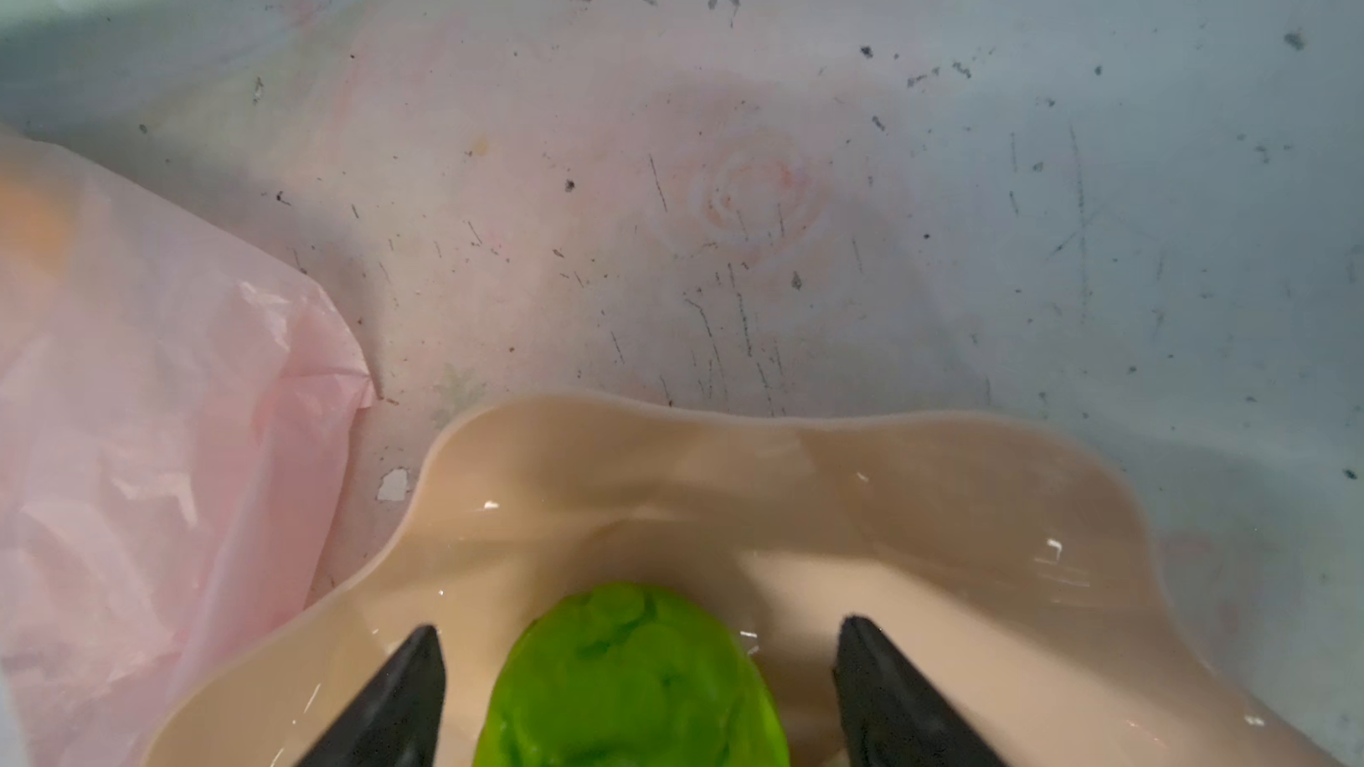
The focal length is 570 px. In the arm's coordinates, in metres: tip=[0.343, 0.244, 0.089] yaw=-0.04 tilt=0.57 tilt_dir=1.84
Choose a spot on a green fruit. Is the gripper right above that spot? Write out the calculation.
Green fruit: pixel (635, 699)
Spot straight below the gripper: (664, 553)
Offset right in the image ≈ 0.000 m
Offset up in the image ≈ -0.015 m
Image right, in the arm's axes = (cos(yaw), sin(yaw)) = (cos(-0.04), sin(-0.04)) = (0.999, -0.040)
Image up, in the arm's axes = (-sin(yaw), cos(yaw)) = (0.040, 0.999)
Move = offset right × image right + offset up × image up = 0.000 × (0.999, -0.040) + (-0.015) × (0.040, 0.999) = (-0.001, -0.015) m
New position = tip + move = (0.343, 0.244) + (-0.001, -0.015) = (0.342, 0.229) m
Length of the move = √((-0.001)² + (-0.015)²) = 0.015 m
Lined up (within 0.02 m)? 0.015 < 0.02, so yes
